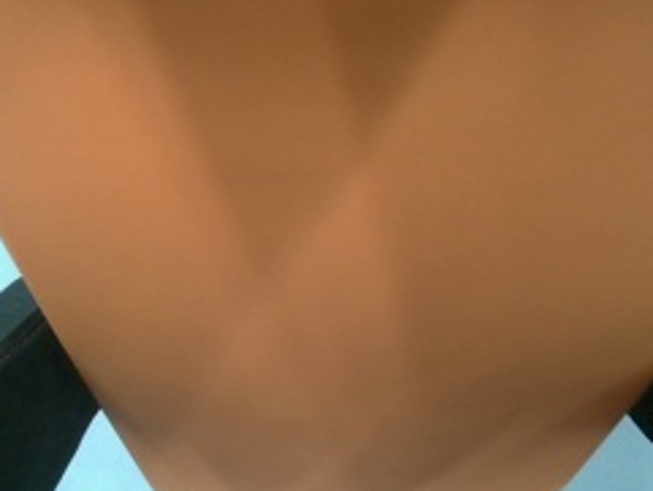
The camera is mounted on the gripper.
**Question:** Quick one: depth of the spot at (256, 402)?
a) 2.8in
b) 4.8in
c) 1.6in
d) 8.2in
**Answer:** a)

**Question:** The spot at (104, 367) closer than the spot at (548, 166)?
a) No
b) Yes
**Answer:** a)

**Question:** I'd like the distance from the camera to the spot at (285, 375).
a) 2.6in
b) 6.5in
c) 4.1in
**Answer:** a)

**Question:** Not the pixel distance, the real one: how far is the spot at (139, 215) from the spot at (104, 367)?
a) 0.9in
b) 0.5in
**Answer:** a)

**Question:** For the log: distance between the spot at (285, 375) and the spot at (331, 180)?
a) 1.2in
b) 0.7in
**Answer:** a)

